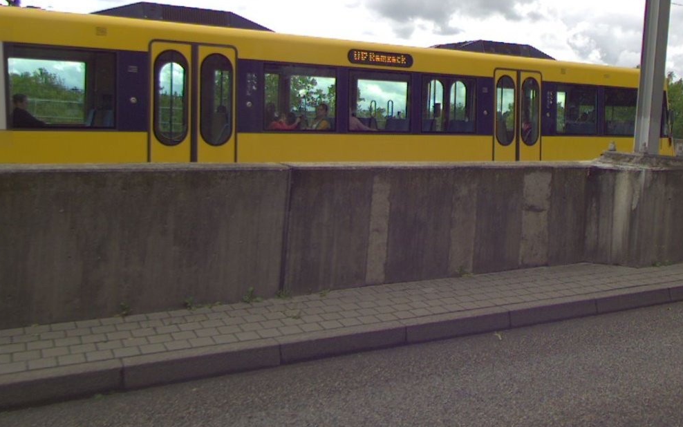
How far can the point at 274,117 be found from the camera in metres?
11.9

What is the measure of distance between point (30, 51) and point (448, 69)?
25.6 ft

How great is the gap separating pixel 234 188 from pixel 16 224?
5.03 ft

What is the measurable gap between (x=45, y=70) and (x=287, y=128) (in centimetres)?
448

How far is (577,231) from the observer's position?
7343 millimetres

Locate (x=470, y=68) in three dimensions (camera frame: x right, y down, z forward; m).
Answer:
(2.72, -2.93, 13.98)

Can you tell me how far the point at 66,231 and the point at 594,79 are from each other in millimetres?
13994

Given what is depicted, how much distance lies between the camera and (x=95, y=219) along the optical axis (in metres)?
5.07

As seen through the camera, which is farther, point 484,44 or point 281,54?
point 484,44

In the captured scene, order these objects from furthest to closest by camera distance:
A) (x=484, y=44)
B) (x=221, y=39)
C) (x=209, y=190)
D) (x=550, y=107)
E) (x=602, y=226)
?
1. (x=550, y=107)
2. (x=484, y=44)
3. (x=221, y=39)
4. (x=602, y=226)
5. (x=209, y=190)

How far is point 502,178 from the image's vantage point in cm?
679

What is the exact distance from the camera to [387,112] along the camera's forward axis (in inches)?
607

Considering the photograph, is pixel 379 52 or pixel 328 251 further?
pixel 379 52

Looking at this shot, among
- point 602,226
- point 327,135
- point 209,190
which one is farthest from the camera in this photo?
point 327,135

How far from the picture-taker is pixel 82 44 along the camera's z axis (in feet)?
34.0

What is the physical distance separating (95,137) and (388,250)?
6102 millimetres

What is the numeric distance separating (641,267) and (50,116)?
28.5 ft

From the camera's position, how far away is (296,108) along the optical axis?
39.7 feet

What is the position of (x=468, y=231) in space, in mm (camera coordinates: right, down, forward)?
(1257, 166, 6690)

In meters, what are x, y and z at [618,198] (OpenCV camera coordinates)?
(3.02, -0.15, 7.25)

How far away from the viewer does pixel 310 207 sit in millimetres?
5853

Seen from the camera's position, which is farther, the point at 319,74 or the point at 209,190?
the point at 319,74

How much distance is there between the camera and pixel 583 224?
737 centimetres
